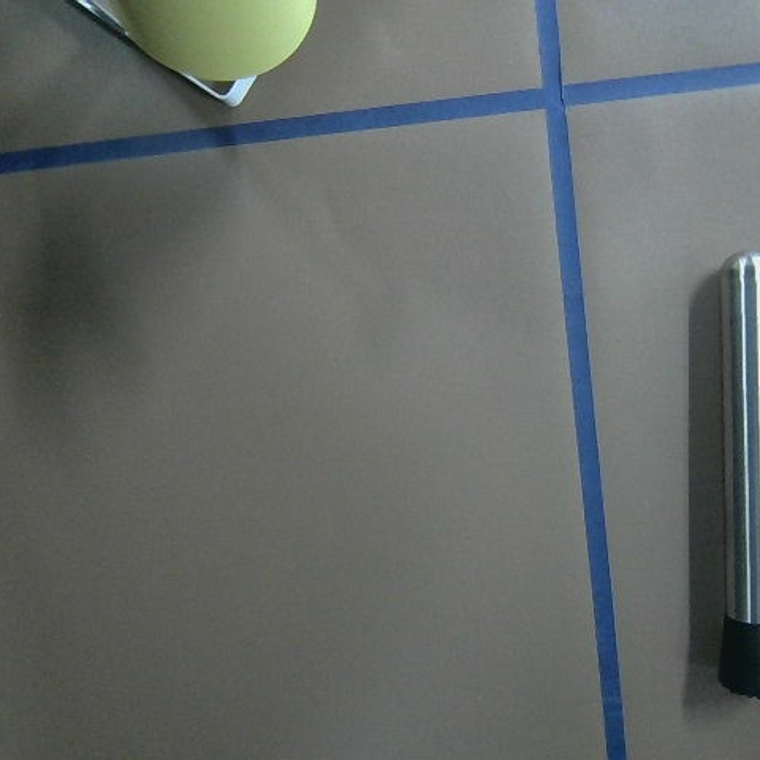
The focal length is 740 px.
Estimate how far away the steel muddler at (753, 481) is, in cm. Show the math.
Real size ≈ 20.7 cm
Edges: (753, 254), (753, 697)
Apparent size = 697 − 254 = 443 px
Depth = focal length × real size / apparent size = 740 × 20.7 / 443 = 34.6 cm
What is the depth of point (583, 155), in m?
0.351
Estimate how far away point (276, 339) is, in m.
0.361
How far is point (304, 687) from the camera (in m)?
0.375
